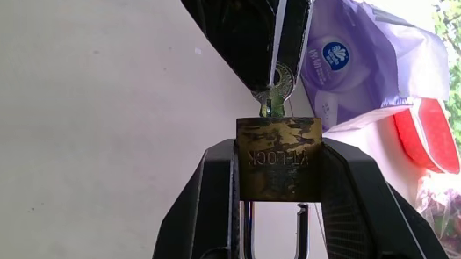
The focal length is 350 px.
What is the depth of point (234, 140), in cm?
9.6
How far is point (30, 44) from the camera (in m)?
0.165
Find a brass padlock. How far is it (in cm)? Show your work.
Pixel: (279, 157)
Opposite edges: (279, 118), (279, 201)
Size in the image = 201 - 118 = 83 px
Physical size: about 2.3 cm
Depth = focal length * physical size / size in the image = 350 * 2.3 / 83 = 9.7 cm
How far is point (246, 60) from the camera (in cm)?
10.1
